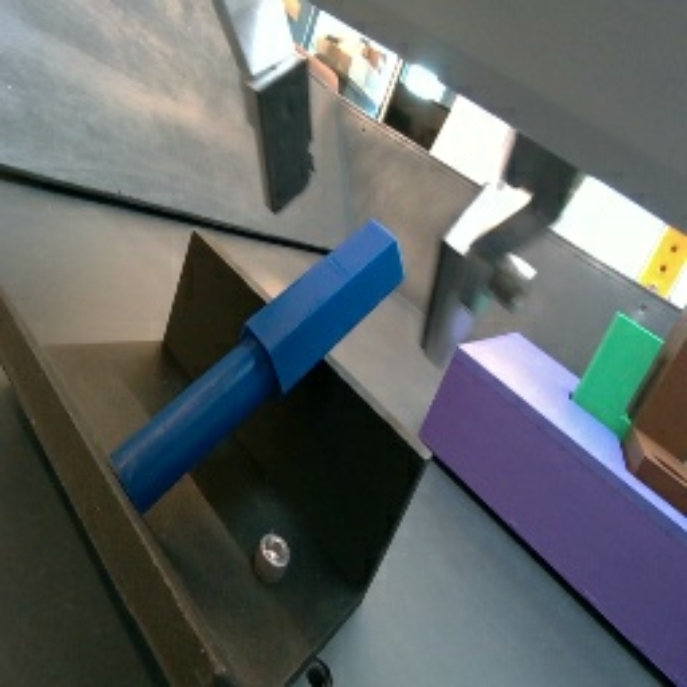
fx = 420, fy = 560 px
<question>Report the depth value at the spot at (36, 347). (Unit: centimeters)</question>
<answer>9.5 centimetres</answer>
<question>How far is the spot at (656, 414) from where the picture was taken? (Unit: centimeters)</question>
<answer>26.4 centimetres</answer>
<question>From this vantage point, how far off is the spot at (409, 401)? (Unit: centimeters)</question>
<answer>30.9 centimetres</answer>
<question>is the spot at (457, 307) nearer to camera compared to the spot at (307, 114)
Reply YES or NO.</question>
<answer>YES</answer>
